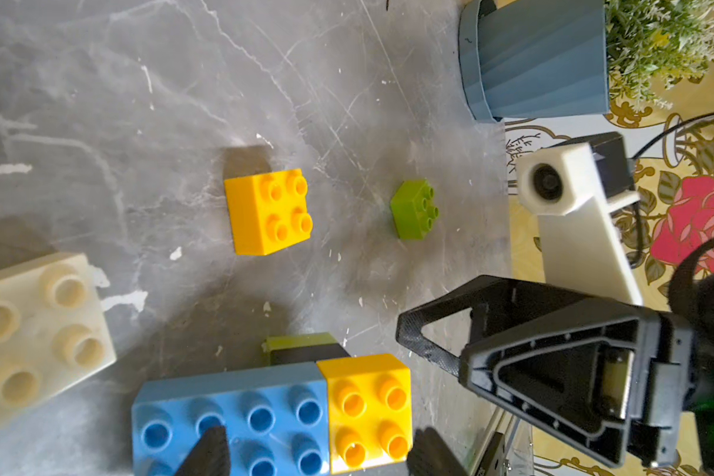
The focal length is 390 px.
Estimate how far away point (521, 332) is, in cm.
18.4
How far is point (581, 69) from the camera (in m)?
0.365
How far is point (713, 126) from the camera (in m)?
0.501
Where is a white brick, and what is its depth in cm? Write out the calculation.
Position in the image: (22, 336)
Edge pixels: (4, 268), (52, 396)
Size in the image = sqrt((52 - 4)**2 + (396 - 268)**2) = 137 px
Physical size ~ 3.3 cm
Distance from the camera = focal length * physical size / size in the image = 390 * 3.3 / 137 = 9.4 cm
